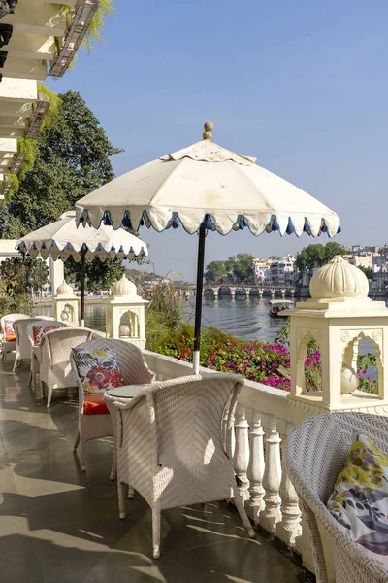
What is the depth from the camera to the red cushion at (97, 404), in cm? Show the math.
Opposite edges: (83, 408), (107, 408)
Physical size across the line of sight ≈ 17.9 cm
Size in pixels = 107 − 83 = 24 px
Focal length ≈ 590 px
Distance from the camera = focal length × physical size / size in pixels = 590 × 17.9 / 24 = 440.0 cm
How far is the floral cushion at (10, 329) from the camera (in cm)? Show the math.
Opposite edges: (10, 320), (10, 342)
Physical size across the line of sight ≈ 36.6 cm
Size in pixels = 342 − 320 = 22 px
Distance from the camera = focal length × physical size / size in pixels = 590 × 36.6 / 22 = 981.5 cm
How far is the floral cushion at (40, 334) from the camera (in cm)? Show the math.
Opposite edges: (35, 345), (58, 325)
Physical size across the line of sight ≈ 41.9 cm
Size in pixels = √((58 − 35)² + (345 − 325)²) = 30 px
Distance from the camera = focal length × physical size / size in pixels = 590 × 41.9 / 30 = 824.0 cm
